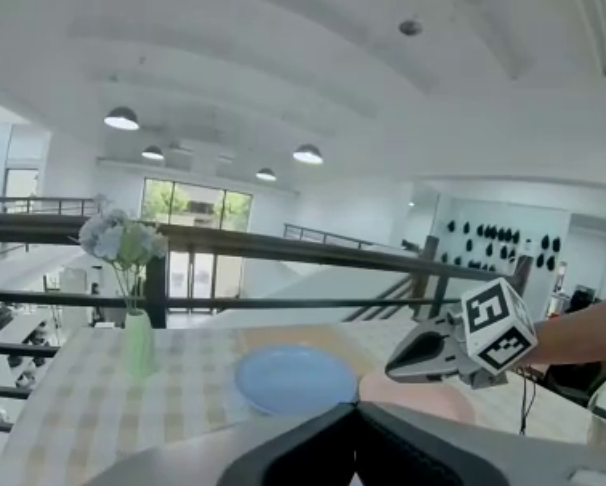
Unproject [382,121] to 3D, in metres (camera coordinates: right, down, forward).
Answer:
(1.283, -2.155, 3.916)

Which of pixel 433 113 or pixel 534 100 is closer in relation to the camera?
pixel 534 100

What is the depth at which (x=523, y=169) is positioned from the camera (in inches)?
80.16

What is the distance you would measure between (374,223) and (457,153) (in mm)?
1815

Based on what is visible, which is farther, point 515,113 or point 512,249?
point 512,249

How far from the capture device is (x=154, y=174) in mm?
5259

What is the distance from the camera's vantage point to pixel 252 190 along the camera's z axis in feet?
19.241

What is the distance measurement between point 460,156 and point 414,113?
1.133 metres

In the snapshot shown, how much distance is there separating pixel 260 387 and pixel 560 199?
4382 mm

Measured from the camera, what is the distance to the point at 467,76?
8.115ft

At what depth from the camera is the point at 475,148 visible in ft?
8.438

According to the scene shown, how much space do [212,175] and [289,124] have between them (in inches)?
88.36

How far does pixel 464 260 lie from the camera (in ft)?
12.745

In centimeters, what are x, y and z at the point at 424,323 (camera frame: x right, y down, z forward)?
(17.7, 11.7, 31.4)

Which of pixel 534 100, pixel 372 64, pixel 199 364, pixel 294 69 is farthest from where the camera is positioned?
pixel 294 69

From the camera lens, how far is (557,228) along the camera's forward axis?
2.514 metres

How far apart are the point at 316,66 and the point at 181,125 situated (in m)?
3.114

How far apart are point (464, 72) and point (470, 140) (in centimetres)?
92.0

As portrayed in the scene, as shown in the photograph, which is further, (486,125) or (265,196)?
(265,196)

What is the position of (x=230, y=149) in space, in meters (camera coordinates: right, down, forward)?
(-1.665, -2.092, 5.482)

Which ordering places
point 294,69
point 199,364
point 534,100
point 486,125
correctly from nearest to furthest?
point 199,364 → point 534,100 → point 486,125 → point 294,69

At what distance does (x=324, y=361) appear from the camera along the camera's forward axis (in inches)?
20.49

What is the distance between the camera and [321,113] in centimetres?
419.5
